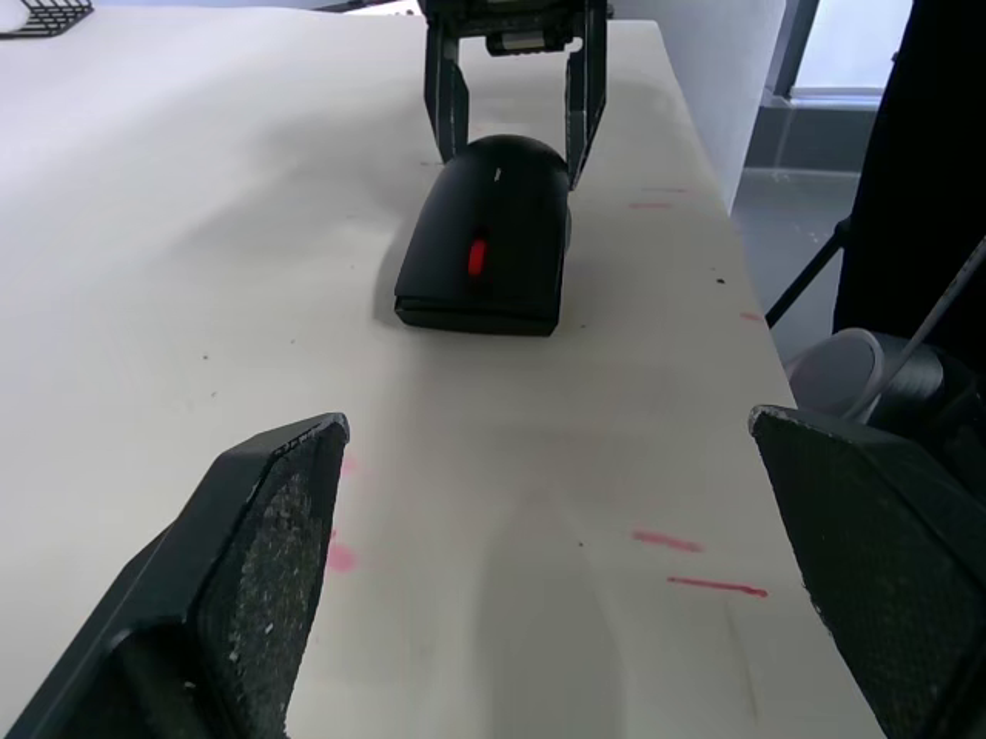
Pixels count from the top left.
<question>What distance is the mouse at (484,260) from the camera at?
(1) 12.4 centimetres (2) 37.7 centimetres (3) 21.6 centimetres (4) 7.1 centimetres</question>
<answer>3</answer>
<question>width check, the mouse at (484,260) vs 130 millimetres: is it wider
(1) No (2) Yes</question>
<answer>1</answer>
